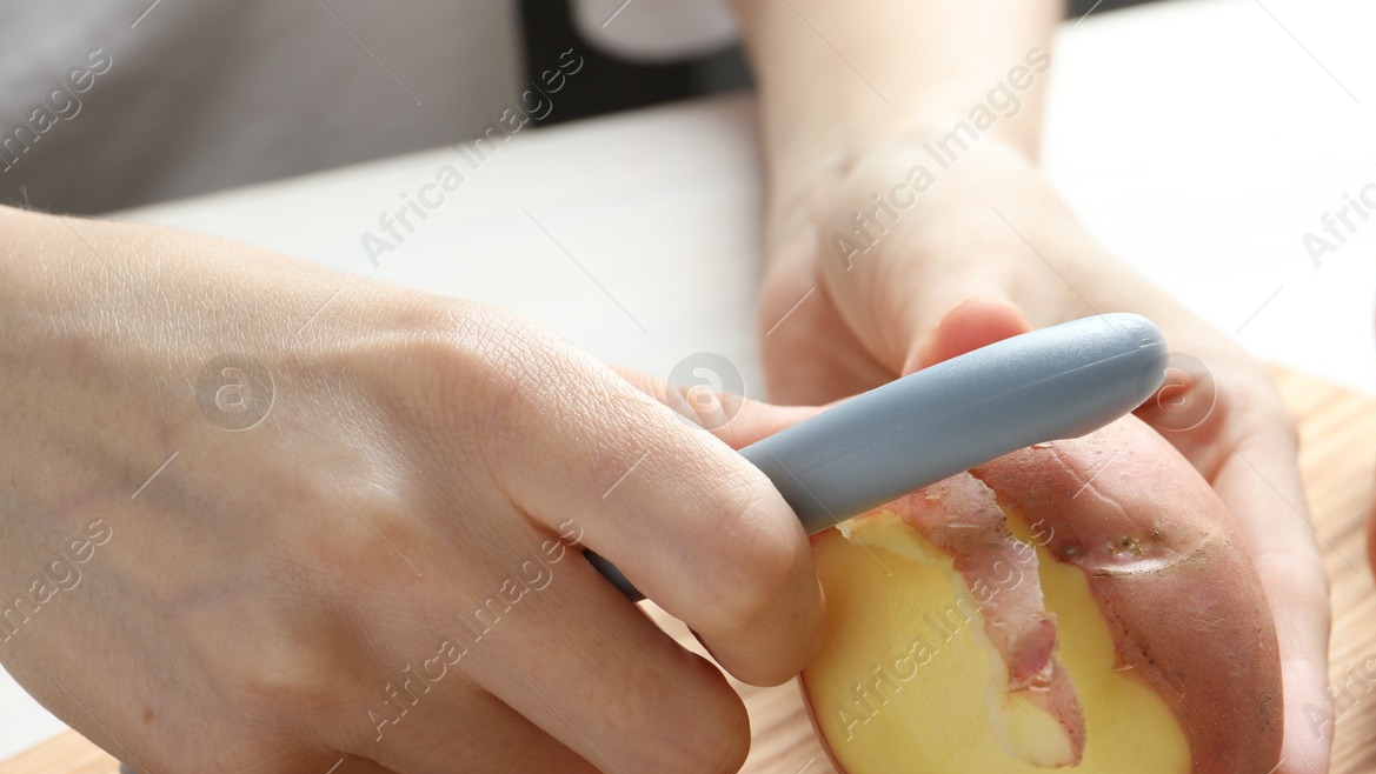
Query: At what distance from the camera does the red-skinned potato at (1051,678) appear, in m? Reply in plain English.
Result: Depth: 0.352 m.
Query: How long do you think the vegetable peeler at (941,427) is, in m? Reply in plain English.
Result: Estimated 0.164 m.
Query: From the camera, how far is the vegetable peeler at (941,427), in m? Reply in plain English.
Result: 0.331 m or so.
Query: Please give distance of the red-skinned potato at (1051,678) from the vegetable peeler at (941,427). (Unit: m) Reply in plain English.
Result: That's roughly 0.046 m.
